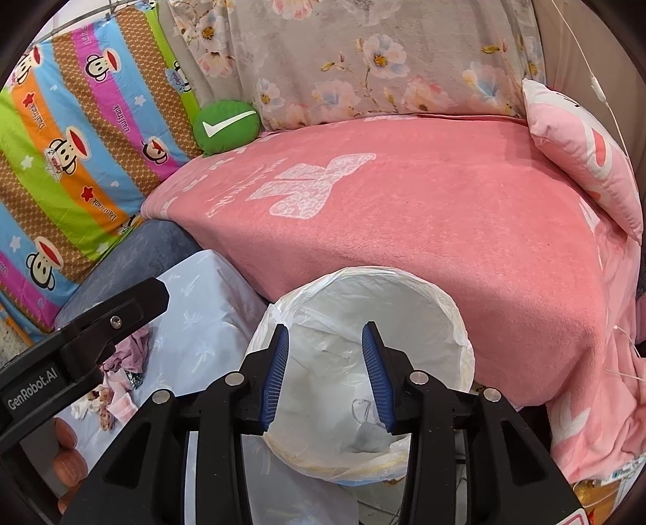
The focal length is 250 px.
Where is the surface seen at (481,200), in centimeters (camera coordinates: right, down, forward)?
(23.8, -10.8, 31.5)

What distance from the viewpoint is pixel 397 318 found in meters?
0.344

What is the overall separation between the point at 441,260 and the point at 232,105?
49.76 inches

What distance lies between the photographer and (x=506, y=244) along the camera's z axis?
25.0 centimetres

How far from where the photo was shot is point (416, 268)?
0.928 feet

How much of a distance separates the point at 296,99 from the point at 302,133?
8.57 inches

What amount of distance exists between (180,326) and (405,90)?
907 millimetres

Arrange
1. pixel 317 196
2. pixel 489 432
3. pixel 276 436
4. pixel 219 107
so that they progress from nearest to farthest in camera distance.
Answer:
1. pixel 489 432
2. pixel 276 436
3. pixel 317 196
4. pixel 219 107

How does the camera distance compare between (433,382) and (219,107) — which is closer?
(433,382)

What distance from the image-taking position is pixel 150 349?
336 millimetres

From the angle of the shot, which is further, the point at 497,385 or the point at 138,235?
the point at 138,235

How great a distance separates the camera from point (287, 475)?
0.177 metres

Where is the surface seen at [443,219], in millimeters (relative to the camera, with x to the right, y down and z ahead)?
(164, -72, 312)

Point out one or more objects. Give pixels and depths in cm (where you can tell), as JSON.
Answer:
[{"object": "white-lined bin", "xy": [456, 322], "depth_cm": 22.7}, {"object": "striped monkey-print sheet", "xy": [72, 133]}]

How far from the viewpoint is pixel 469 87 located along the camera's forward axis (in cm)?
50.7

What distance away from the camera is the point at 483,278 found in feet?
0.780

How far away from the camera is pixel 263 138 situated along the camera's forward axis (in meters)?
1.031

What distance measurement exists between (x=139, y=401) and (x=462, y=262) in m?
0.483
